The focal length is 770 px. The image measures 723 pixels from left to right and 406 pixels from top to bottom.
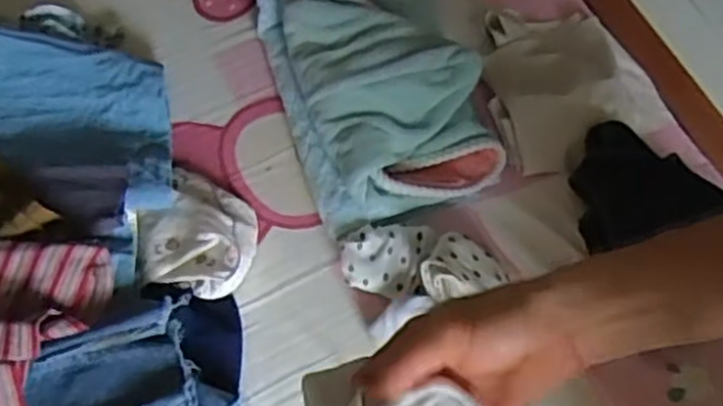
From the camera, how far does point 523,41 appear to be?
0.872m

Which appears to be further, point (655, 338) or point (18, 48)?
point (18, 48)

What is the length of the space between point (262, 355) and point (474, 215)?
10.42 inches

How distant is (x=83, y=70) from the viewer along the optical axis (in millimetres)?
844

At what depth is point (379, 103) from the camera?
2.570 feet

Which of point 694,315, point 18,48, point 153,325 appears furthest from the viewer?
point 18,48

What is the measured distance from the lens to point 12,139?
839 millimetres

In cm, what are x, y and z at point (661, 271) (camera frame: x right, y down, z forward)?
(14.0, 3.2, 35.5)

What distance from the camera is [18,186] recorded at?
0.773 meters

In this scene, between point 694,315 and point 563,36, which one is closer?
point 694,315

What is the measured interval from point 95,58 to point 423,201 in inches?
15.53

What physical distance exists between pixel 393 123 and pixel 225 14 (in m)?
0.279

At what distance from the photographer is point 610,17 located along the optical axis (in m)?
0.906

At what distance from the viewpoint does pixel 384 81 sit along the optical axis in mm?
780

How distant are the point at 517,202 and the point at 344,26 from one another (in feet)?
0.860

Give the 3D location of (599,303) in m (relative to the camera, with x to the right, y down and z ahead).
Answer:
(0.110, 0.047, 0.354)

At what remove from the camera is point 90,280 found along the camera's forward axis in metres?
0.738

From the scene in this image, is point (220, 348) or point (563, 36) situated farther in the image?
point (563, 36)

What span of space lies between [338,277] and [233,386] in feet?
0.494

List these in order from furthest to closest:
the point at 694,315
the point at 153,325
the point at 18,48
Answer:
the point at 18,48, the point at 153,325, the point at 694,315

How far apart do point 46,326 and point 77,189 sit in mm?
150

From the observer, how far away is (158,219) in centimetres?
80.0

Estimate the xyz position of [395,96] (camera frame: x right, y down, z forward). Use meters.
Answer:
(0.035, -0.110, 0.784)
